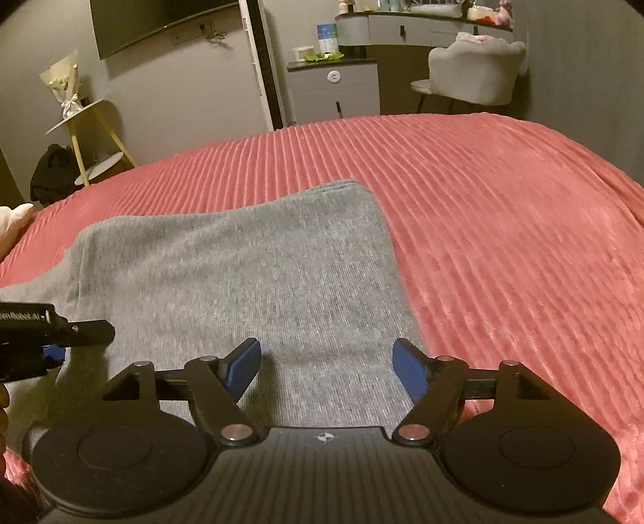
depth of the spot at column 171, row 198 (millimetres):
382
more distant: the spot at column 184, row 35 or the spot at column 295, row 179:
spot at column 184, row 35
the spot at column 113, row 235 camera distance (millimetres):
244
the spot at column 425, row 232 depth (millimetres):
258
